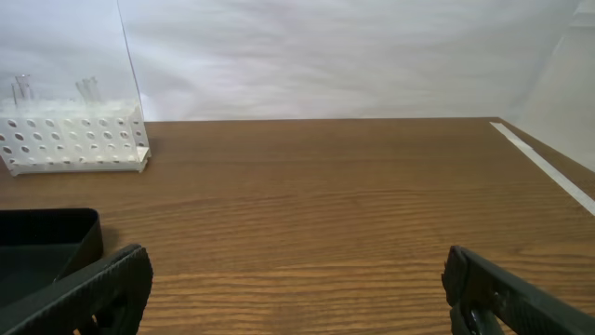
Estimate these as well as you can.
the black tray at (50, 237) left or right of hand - Left.
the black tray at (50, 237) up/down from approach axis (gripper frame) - 14.3cm down.
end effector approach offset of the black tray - 17.2cm.
